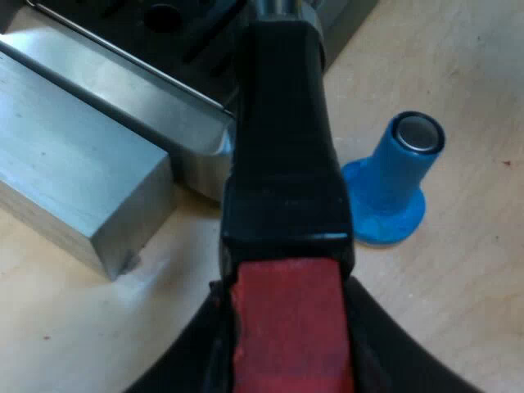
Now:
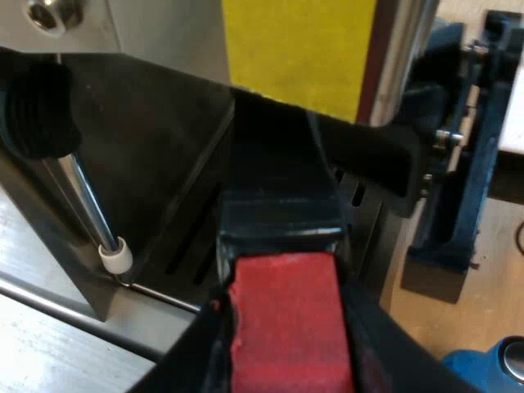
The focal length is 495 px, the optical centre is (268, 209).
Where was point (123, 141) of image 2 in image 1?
out of view
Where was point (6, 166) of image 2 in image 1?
out of view
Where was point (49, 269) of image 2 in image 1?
out of view
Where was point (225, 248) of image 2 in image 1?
moved
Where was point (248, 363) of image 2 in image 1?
moved
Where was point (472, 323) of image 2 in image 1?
hidden
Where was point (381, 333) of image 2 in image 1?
on the gripper
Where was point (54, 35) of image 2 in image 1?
out of view
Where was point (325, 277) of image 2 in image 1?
moved
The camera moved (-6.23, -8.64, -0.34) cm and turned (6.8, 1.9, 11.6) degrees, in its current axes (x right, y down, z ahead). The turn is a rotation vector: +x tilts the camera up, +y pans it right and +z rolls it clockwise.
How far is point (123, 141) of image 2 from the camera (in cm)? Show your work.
Same point in image 1: out of view, so can't triangulate
Depth by eye ≈ 21.5 cm
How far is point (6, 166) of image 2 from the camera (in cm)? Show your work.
Same point in image 1: out of view, so can't triangulate
Depth by eye ≈ 16.6 cm
